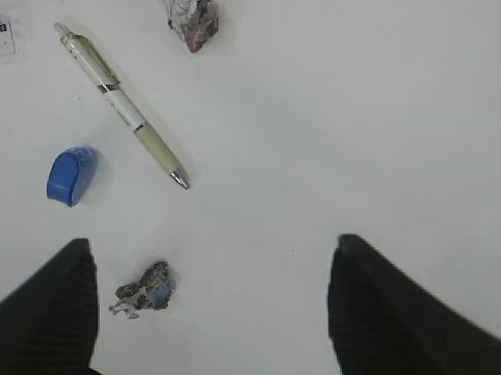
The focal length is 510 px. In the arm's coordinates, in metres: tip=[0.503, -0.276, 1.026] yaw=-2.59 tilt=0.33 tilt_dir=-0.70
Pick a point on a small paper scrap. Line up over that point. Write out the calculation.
Small paper scrap: pixel (193, 19)
Spot straight below the gripper: (239, 143)
Gap right in the image: about -0.030 m
Gap up in the image: about 0.084 m
Image right, in the arm's axes = (cos(yaw), sin(yaw)) = (cos(-2.59), sin(-2.59)) = (-0.852, -0.524)
Image up, in the arm's axes = (-sin(yaw), cos(yaw)) = (0.524, -0.852)
Move = gap right * image right + gap up * image up = -0.030 * (-0.852, -0.524) + 0.084 * (0.524, -0.852) = (0.070, -0.056) m
Target = tip + move = (0.503, -0.276) + (0.070, -0.056) = (0.573, -0.332) m
Length of the move = sqrt(0.070^2 + (-0.056)^2) = 0.090 m
Lined up to begin with (within 0.02 m)? 0.090 >= 0.02, so no
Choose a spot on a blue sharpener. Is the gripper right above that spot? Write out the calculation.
Blue sharpener: pixel (73, 168)
Spot straight below the gripper: (239, 143)
Gap right in the image: about -0.108 m
Gap up in the image: about -0.013 m
Image right, in the arm's axes = (cos(yaw), sin(yaw)) = (cos(-2.59), sin(-2.59)) = (-0.852, -0.524)
Image up, in the arm's axes = (-sin(yaw), cos(yaw)) = (0.524, -0.852)
Move = gap right * image right + gap up * image up = -0.108 * (-0.852, -0.524) + (-0.013) * (0.524, -0.852) = (0.085, 0.068) m
Target = tip + move = (0.503, -0.276) + (0.085, 0.068) = (0.588, -0.208) m
Length of the move = sqrt(0.085^2 + 0.068^2) = 0.109 m
Lined up (within 0.02 m)? 0.109 >= 0.02, so no
